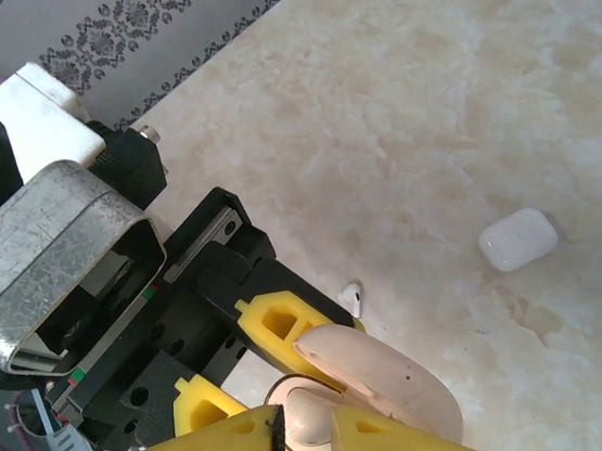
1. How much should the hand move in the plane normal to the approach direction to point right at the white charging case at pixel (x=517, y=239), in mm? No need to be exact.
185 to the right / 67 down
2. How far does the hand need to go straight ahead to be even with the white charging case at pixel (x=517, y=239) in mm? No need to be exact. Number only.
269
